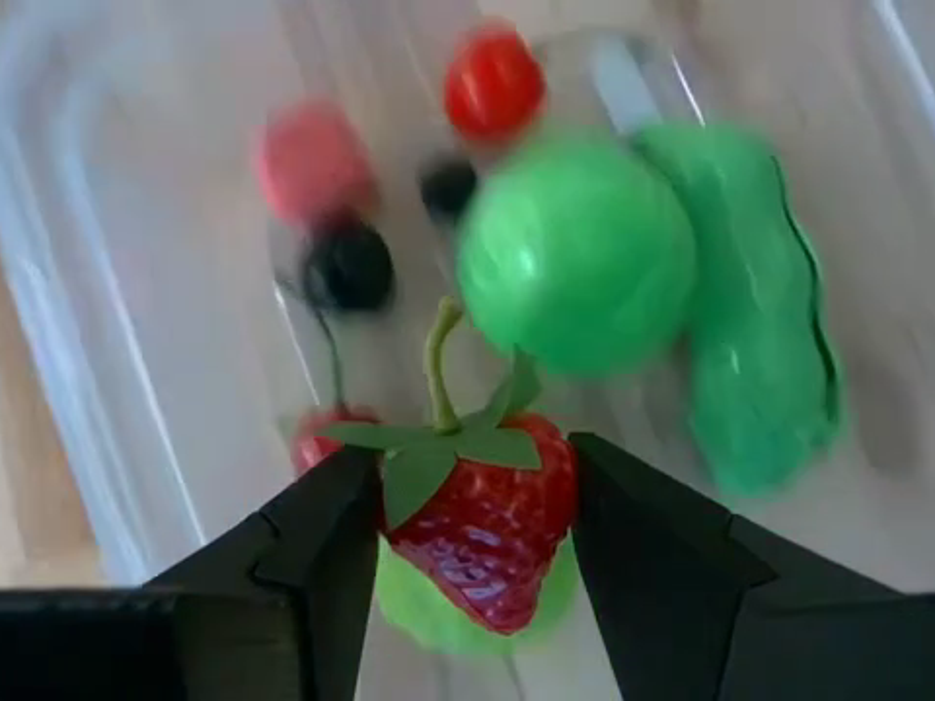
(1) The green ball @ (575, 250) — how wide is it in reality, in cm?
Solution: 4.8 centimeters
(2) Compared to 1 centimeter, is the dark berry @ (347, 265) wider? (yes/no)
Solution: Yes
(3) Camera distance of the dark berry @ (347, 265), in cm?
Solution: 15.3 centimeters
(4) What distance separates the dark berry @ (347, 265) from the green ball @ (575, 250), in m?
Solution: 0.057 meters
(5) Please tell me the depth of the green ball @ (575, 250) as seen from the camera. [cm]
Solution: 12.2 centimeters
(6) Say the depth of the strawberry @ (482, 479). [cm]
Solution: 9.0 centimeters
